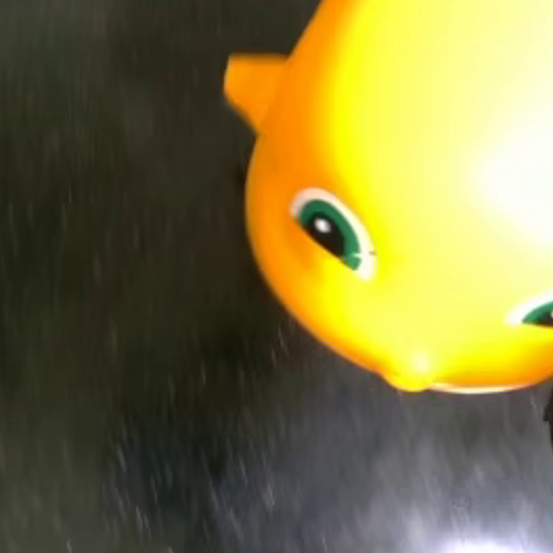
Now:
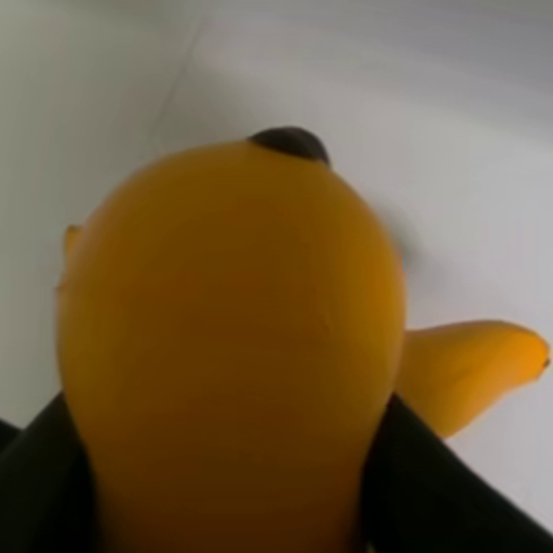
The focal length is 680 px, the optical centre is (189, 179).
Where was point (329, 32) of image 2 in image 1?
out of view
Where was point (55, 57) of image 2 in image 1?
out of view
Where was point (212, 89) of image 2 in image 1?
out of view
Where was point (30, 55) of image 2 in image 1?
out of view
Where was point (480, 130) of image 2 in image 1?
out of view
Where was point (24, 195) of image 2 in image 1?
out of view
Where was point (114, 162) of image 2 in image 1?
out of view
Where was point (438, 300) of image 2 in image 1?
out of view
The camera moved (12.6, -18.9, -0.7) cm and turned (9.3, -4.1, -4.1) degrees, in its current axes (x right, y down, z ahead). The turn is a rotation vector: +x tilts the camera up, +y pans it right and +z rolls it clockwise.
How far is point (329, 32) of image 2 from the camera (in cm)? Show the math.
Same point in image 1: out of view, so can't triangulate
Estimated depth ≈ 24.1 cm
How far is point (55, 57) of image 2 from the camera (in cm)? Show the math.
Same point in image 1: out of view, so can't triangulate
Estimated depth ≈ 25.3 cm
